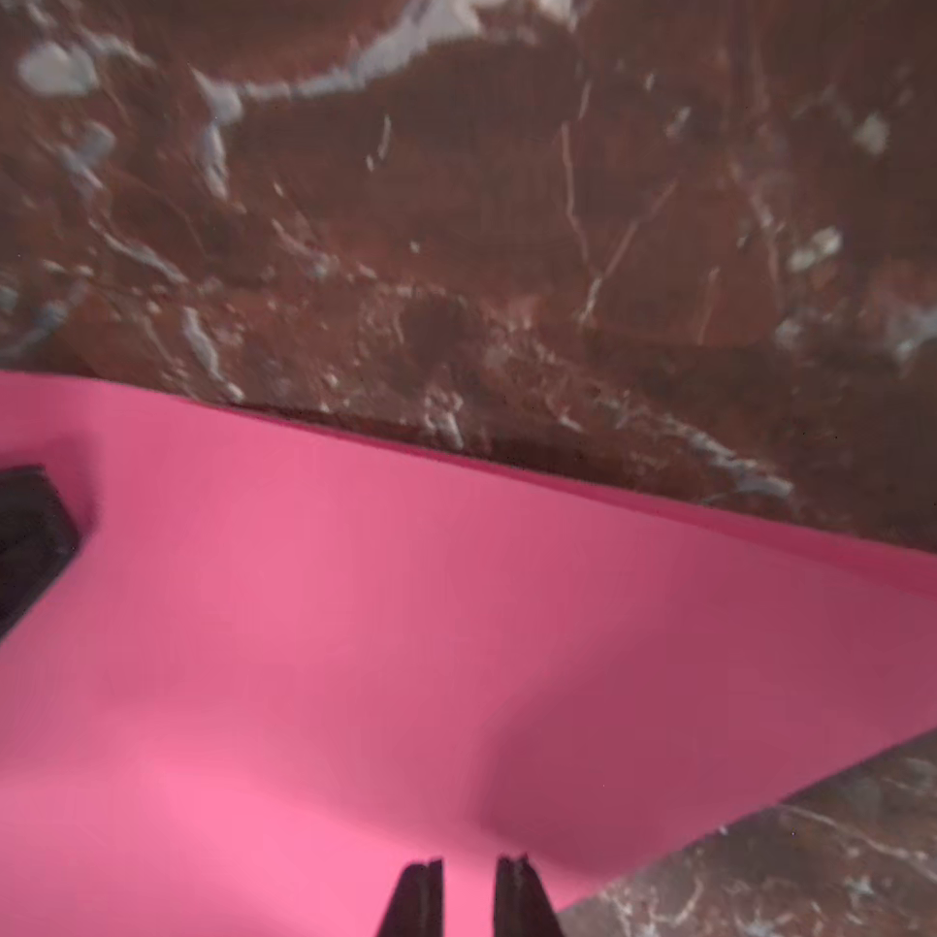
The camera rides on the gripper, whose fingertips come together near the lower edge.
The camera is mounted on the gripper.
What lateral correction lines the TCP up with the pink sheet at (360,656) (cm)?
1.9 cm to the left
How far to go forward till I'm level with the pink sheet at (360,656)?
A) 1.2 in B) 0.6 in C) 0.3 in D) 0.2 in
A) 1.2 in
